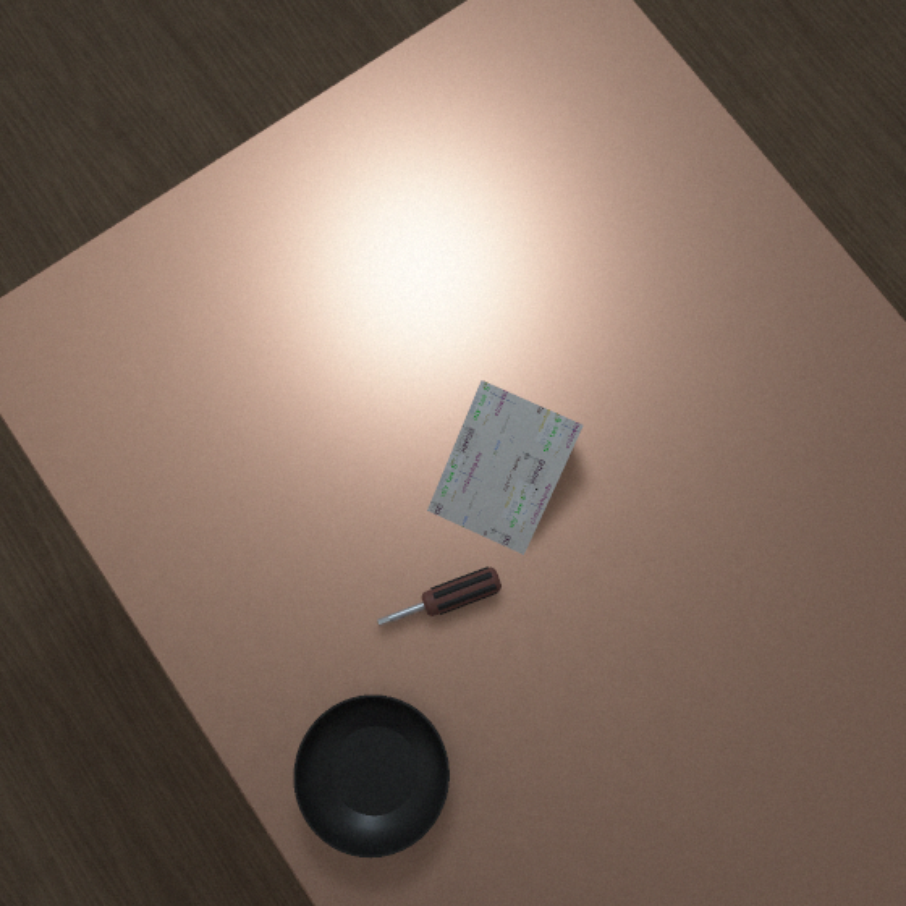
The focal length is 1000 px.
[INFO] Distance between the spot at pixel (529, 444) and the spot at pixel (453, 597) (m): 0.143 meters
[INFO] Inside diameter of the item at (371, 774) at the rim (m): 0.120 meters
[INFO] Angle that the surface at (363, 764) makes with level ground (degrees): 0°
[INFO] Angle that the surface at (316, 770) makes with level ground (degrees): 35°
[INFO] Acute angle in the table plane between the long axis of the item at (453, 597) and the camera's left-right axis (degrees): 21°
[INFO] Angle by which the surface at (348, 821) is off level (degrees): 30°
